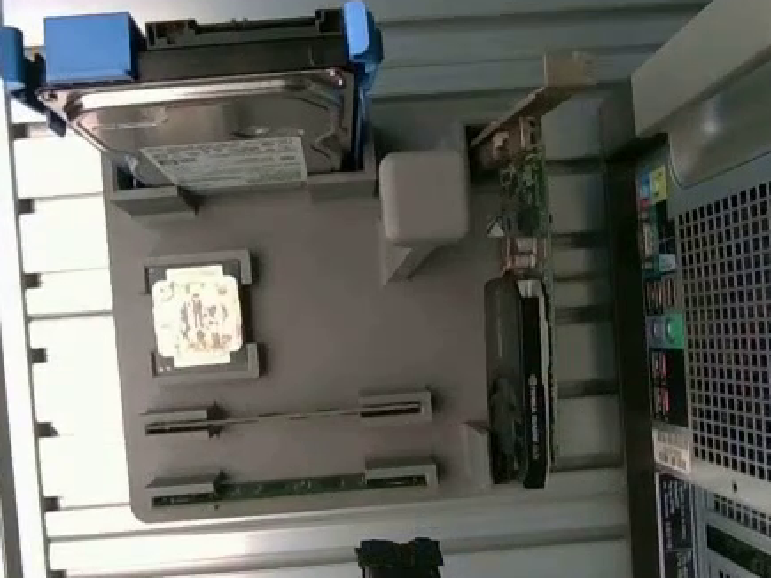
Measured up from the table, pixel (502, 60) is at 0 millimeters.
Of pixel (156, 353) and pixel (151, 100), pixel (151, 100) is higher.
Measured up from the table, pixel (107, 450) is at 0 millimeters.
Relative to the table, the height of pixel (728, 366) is 80 millimeters.
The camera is 351 millimeters above the table.
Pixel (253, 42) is 145 millimeters above the table.
